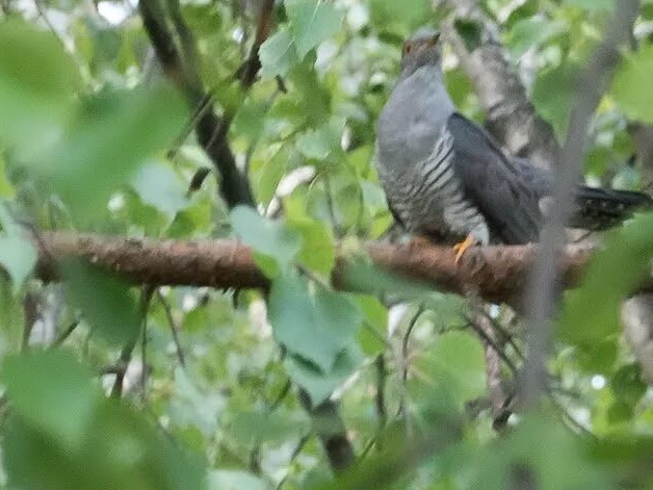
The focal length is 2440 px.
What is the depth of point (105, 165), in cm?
100.6
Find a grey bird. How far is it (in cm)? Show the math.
Pixel: (468, 168)
Opposite edges: (383, 111), (598, 229)
Apparent span = √((598 − 383)² + (229 − 111)²) = 245 px
Actual span ≈ 22.6 cm
Depth = focal length × actual span ÷ apparent span = 2440 × 22.6 ÷ 245 = 225.1 cm
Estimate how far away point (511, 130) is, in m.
2.422
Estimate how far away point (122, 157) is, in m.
1.007
